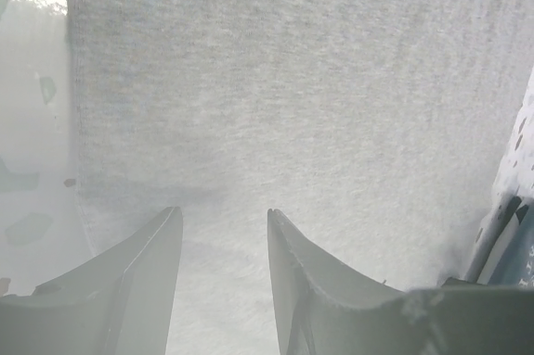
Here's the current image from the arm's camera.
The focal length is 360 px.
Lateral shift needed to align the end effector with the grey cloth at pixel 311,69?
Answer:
right: 4.2 cm
